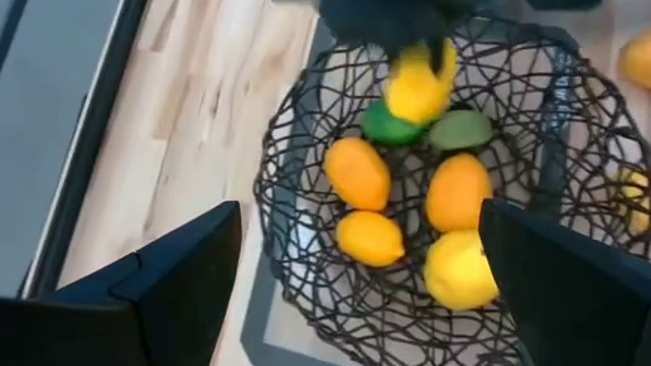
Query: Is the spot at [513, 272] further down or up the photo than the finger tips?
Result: down
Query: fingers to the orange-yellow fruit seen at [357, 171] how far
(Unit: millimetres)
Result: 287 mm
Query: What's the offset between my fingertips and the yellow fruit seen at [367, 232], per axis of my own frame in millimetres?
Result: 31 mm to the right; 151 mm down; 239 mm forward
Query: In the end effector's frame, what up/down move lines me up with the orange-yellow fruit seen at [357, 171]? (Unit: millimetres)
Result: 100 mm down
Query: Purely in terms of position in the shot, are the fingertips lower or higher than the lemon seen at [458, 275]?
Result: higher
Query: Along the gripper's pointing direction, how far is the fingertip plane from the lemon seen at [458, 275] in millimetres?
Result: 187 mm
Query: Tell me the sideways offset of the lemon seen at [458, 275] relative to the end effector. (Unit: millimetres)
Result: 102 mm to the right
